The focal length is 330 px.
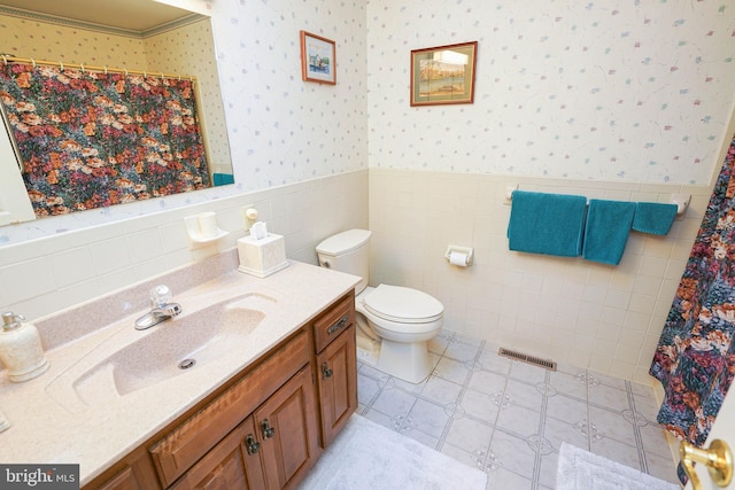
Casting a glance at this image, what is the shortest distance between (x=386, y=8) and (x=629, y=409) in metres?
2.59

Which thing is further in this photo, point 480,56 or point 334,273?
point 480,56

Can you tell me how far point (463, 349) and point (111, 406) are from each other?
1.92 m

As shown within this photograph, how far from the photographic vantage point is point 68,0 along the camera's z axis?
90 centimetres

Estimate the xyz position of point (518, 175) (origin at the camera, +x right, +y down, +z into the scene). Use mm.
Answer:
(844, -392, 1861)

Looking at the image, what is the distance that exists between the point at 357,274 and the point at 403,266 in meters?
0.50

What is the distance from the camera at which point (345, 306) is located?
1364 mm

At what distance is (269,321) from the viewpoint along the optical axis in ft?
3.62

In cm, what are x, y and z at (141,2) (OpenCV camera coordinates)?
(-71, -77, 105)

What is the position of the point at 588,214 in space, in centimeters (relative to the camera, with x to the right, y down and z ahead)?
(113, -16, 170)

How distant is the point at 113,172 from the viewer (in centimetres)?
105

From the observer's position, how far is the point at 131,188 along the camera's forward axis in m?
1.11

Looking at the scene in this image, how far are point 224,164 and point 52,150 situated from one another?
54cm

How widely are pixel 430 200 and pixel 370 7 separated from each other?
1.22m

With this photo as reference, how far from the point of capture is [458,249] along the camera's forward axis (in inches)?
83.9

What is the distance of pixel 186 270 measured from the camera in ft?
4.19

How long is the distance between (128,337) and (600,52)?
2.23 m

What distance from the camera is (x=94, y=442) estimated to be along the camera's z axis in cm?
68

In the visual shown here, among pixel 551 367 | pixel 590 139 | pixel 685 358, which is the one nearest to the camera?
pixel 685 358

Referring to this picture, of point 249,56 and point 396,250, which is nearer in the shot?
point 249,56

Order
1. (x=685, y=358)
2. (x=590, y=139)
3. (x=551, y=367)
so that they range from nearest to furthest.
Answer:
(x=685, y=358) < (x=590, y=139) < (x=551, y=367)

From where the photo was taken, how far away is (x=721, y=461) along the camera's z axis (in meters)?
0.49
